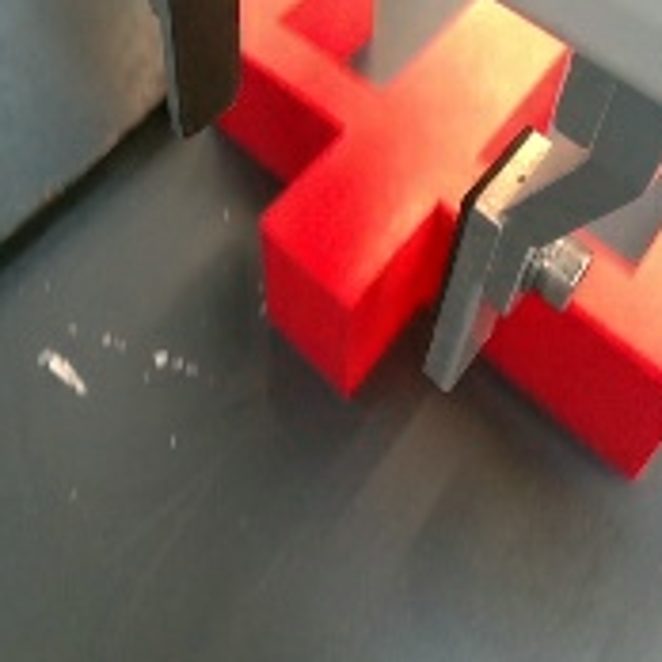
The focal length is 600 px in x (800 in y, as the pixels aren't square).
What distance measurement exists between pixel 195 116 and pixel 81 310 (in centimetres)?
5.6

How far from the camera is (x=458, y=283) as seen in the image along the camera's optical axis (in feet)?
0.384

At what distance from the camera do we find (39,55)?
0.584ft

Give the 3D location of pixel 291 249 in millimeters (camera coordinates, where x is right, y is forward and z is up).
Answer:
(-10, 143, 15)

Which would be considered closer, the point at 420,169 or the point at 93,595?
the point at 93,595

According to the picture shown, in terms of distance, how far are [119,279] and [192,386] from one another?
0.126 ft

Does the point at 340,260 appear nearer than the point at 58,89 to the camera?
Yes

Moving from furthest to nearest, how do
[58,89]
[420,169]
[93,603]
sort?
[58,89]
[420,169]
[93,603]

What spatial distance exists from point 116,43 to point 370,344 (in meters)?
0.115

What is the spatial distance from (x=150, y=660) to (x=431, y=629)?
0.205 feet

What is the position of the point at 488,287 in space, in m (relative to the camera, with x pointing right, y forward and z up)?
(0.029, 0.113, 0.006)

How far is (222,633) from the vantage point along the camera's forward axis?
0.132 m

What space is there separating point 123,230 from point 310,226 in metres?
0.073

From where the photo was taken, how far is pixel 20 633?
0.130m

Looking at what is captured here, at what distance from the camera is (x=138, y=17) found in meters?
0.196

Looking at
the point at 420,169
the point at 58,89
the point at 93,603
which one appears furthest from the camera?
the point at 58,89

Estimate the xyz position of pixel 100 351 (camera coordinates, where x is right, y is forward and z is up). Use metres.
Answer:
(-0.065, 0.164, -0.004)

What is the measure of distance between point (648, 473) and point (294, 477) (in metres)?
0.086

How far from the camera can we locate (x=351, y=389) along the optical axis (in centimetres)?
16.0

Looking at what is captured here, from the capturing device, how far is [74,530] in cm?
14.1

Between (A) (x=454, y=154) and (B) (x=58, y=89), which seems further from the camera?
(B) (x=58, y=89)

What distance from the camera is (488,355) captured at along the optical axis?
165 mm

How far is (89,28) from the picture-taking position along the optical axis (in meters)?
0.186
